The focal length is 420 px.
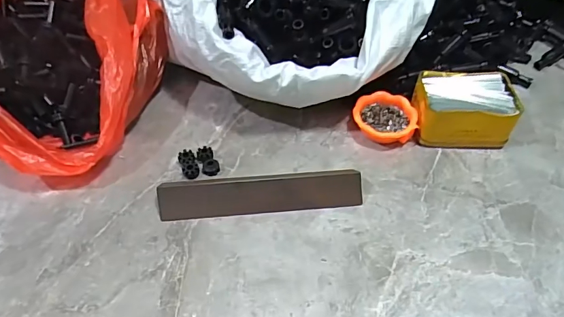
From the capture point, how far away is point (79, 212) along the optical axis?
1.505 feet

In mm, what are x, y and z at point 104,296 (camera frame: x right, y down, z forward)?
(-166, 129, 398)

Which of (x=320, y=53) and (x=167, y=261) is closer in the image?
(x=167, y=261)

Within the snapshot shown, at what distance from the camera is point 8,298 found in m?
0.40

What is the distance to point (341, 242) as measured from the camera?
0.44m

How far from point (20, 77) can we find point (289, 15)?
328 mm

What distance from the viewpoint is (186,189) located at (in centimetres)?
45.2

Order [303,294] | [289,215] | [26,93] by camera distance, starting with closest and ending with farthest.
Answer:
[303,294] → [289,215] → [26,93]

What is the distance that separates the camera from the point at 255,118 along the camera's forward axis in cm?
56.0

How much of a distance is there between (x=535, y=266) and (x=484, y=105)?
0.19 m

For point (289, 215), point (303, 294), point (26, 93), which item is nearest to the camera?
point (303, 294)

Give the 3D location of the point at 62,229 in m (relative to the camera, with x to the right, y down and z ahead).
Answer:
(-0.228, 0.074, 0.444)

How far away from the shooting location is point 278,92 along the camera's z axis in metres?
0.48

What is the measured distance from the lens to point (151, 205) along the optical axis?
0.47 metres

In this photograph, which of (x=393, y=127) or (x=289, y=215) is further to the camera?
(x=393, y=127)

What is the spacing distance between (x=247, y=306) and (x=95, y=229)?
182mm

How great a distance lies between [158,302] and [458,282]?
287 mm

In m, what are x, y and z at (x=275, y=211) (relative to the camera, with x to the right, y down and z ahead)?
(-0.007, 0.058, 0.459)

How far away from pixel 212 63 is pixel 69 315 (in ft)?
0.96

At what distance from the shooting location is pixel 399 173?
0.50m

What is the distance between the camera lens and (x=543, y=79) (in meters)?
0.63

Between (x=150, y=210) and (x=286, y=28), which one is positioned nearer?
(x=150, y=210)

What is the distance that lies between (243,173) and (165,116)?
14.5cm
